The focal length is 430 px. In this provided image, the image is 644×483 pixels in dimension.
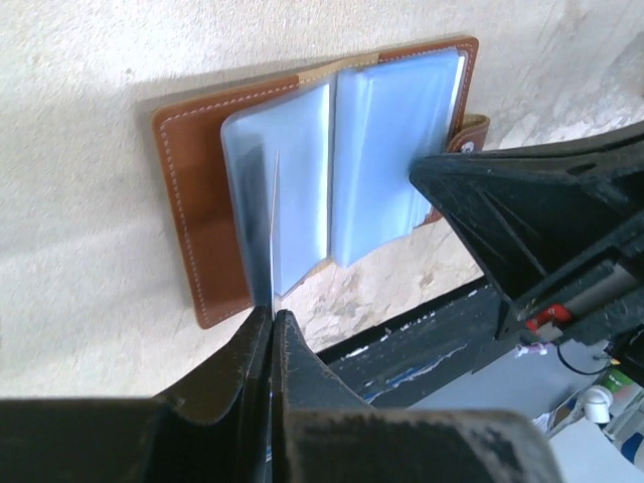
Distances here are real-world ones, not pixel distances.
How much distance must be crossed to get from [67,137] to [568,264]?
0.599ft

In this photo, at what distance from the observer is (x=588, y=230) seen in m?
0.17

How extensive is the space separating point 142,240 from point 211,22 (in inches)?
3.37

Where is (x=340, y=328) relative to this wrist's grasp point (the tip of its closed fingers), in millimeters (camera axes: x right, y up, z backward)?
(28, -31, -136)

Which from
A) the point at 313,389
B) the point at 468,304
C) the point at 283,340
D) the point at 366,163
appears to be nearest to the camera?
the point at 313,389

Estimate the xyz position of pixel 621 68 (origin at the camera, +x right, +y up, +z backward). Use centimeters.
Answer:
(20.3, 11.7, -30.3)

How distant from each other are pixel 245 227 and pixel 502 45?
0.545 ft

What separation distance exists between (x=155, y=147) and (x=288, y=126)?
5.0cm

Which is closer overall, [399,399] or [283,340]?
[283,340]

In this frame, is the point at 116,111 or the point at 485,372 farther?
the point at 485,372

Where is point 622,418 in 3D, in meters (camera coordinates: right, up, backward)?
(0.849, -0.500, -1.256)

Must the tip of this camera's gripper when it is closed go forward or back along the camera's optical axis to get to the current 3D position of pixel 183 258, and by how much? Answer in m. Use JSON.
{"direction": "forward", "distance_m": 0.030}

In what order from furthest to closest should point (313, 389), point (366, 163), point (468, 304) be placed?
point (468, 304)
point (366, 163)
point (313, 389)

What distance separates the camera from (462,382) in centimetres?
43.7

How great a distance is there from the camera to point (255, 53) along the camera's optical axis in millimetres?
156

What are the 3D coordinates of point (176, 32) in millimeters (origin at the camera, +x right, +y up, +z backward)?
(-47, 68, -138)

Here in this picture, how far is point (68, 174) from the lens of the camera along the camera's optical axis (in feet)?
0.46

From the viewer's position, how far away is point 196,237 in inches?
6.68

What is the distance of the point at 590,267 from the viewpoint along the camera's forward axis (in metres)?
0.16

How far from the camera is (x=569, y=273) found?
0.17m

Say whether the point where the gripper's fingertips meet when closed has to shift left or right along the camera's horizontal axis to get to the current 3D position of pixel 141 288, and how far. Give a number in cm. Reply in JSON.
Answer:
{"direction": "left", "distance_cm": 6.1}

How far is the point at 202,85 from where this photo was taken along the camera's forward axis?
0.15m

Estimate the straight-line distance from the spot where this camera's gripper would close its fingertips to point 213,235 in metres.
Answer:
0.05

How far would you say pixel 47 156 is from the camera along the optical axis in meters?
0.14

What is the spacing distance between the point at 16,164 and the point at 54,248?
3.4 cm

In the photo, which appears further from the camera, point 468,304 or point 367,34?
point 468,304

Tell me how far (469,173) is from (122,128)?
0.14m
